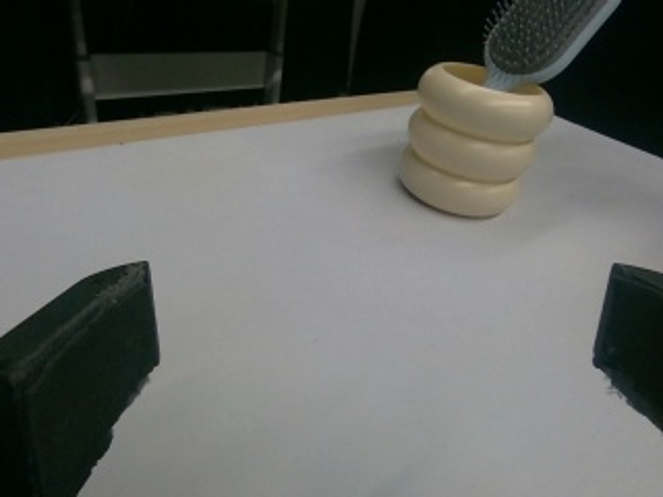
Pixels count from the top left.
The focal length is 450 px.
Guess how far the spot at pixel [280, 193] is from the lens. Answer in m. It's 0.346 m away.
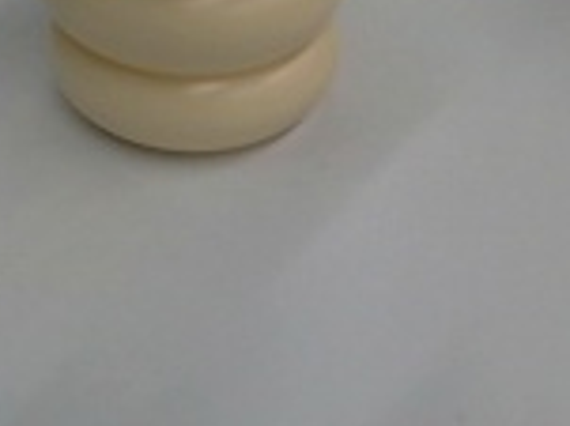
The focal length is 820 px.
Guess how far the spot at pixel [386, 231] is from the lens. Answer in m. It's 0.273 m away.
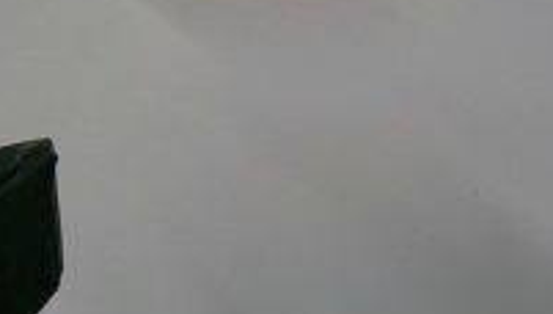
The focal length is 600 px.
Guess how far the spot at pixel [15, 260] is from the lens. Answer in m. It's 0.074 m away.
